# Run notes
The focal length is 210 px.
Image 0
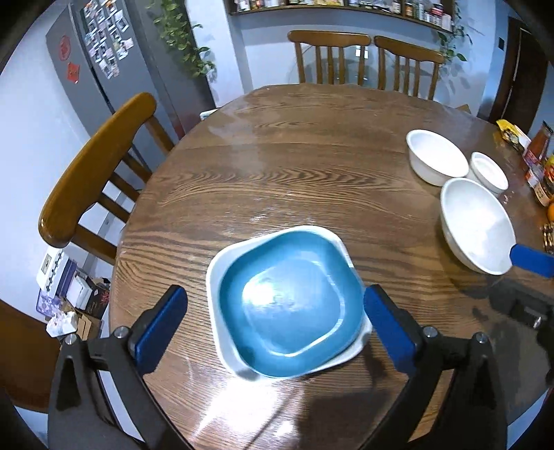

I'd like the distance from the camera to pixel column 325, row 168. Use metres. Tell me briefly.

Close to 0.315 m.

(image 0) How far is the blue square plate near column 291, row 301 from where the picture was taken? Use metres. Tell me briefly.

Approximately 0.201 m.

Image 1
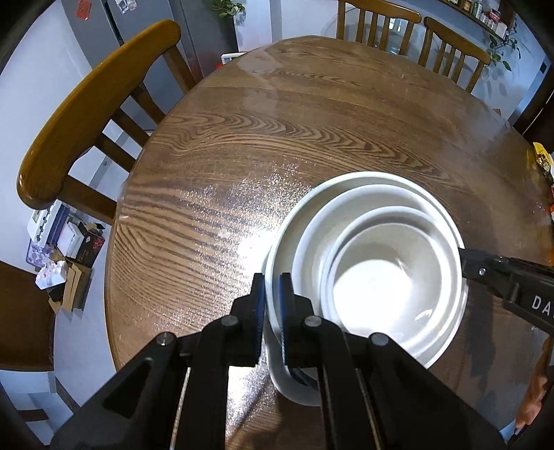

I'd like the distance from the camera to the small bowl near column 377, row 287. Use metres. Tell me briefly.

0.121 m or so.

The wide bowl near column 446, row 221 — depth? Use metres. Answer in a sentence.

It's 0.112 m away.

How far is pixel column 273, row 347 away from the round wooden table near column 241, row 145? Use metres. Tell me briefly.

roughly 0.212 m

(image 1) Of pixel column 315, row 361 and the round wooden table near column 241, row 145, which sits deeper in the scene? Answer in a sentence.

The round wooden table near column 241, row 145 is more distant.

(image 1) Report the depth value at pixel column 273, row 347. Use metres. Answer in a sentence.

It's 0.125 m away.

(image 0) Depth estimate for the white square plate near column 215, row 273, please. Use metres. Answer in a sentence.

The depth is 0.204 m.

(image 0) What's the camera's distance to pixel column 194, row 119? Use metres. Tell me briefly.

Roughly 1.146 m from the viewpoint.

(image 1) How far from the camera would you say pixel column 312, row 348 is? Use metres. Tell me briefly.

Depth: 0.067 m.

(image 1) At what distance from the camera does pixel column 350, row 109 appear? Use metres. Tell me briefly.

Depth: 0.259 m.

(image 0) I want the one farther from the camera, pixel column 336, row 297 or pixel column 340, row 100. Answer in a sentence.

Pixel column 340, row 100 is the farther one.

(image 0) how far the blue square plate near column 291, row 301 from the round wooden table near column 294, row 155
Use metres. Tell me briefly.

Approximately 0.236 m.

